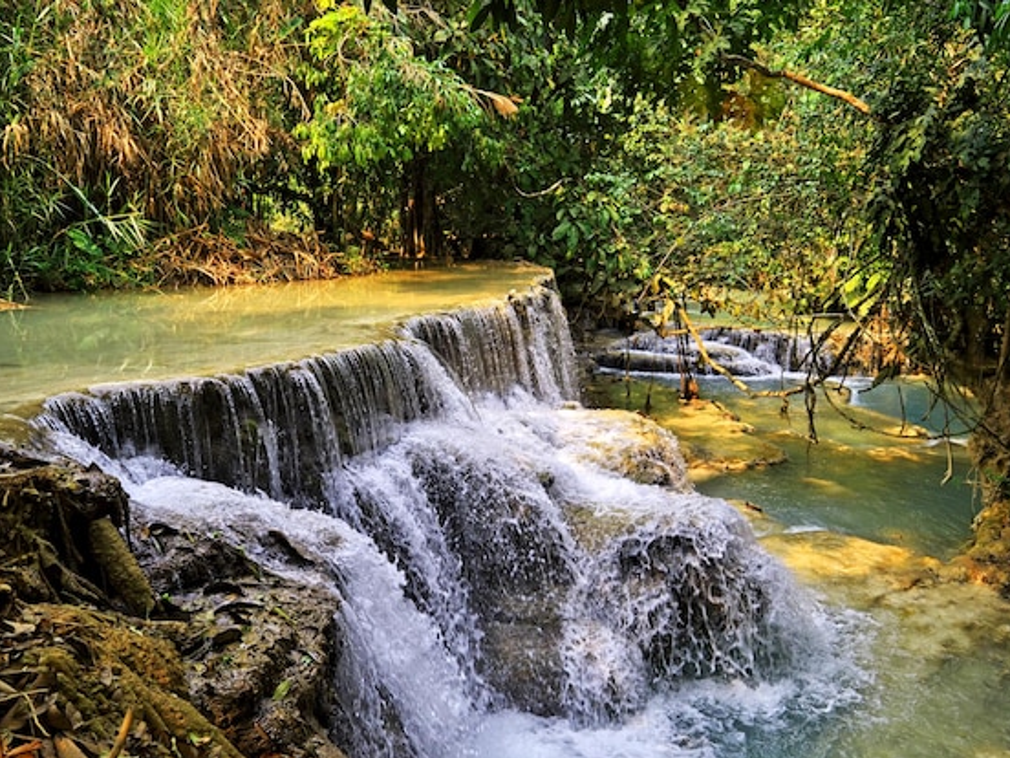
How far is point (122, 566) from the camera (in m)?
2.887
